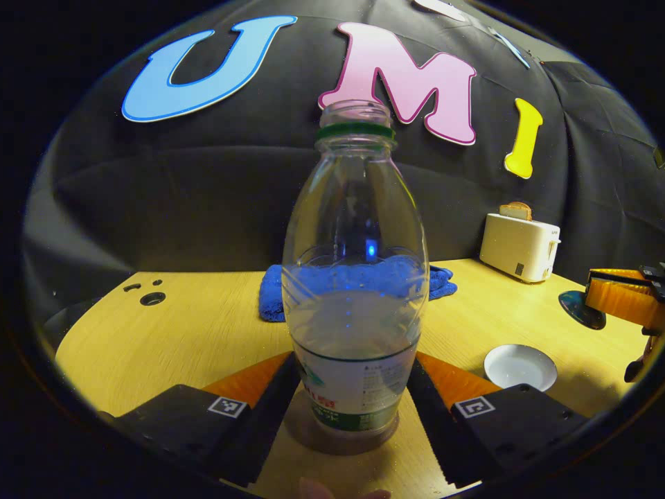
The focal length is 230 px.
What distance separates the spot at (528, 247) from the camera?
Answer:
Approximately 38.1 cm
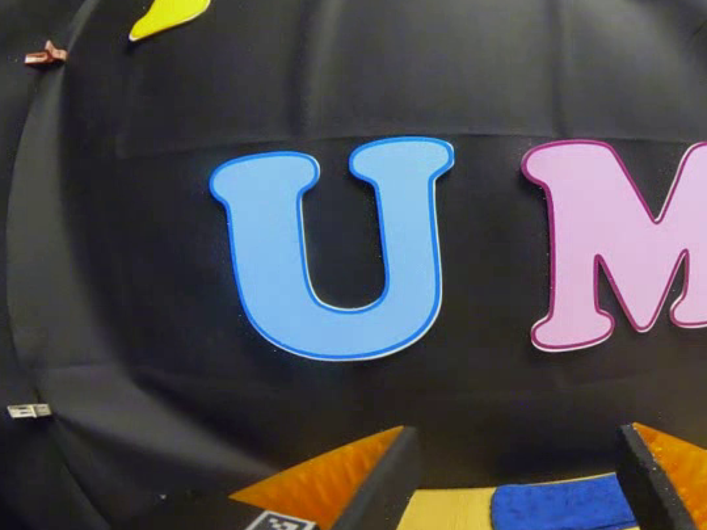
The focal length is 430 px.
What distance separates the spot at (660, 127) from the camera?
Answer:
Approximately 43.1 cm
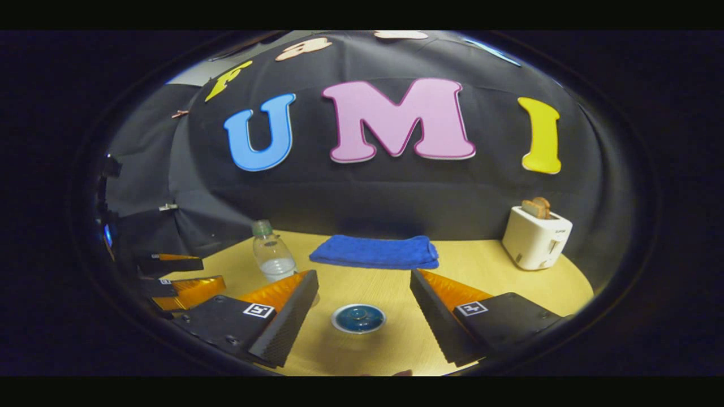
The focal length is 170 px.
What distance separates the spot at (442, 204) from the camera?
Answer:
Approximately 44.7 cm
